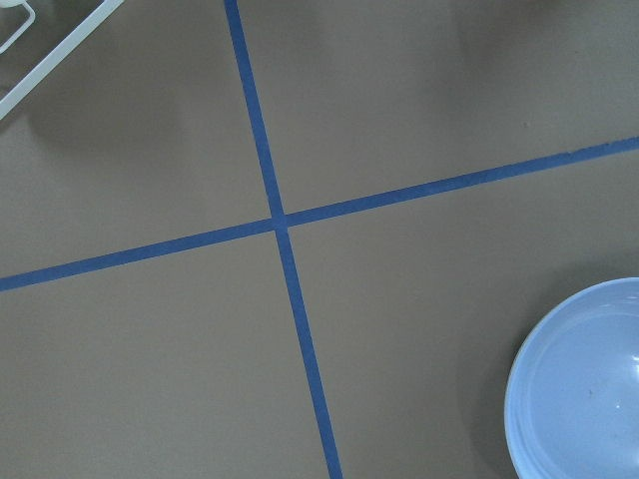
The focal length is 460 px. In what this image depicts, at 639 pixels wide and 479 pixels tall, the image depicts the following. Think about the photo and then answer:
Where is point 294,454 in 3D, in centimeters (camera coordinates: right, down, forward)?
(-2.0, 16.3, 35.5)

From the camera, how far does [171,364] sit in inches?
13.97

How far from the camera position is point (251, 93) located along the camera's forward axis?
359 mm

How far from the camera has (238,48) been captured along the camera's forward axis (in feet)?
1.178

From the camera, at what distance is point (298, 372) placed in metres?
0.356

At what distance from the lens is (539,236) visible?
36.2 cm

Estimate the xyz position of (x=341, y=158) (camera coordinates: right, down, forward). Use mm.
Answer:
(17, -65, 359)

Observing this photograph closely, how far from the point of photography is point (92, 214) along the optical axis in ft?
1.165

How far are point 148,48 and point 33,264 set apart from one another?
0.188 meters

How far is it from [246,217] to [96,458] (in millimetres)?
216

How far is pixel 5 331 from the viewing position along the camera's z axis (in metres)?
0.353

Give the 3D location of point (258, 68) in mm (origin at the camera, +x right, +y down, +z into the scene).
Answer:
(-48, -135, 359)

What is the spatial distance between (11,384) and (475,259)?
14.51 inches

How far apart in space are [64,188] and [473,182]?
31.5 centimetres

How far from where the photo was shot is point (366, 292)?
0.359 meters

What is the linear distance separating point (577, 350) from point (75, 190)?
0.407m

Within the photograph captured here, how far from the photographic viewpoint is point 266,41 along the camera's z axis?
0.360 m

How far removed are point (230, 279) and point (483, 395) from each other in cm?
21.6
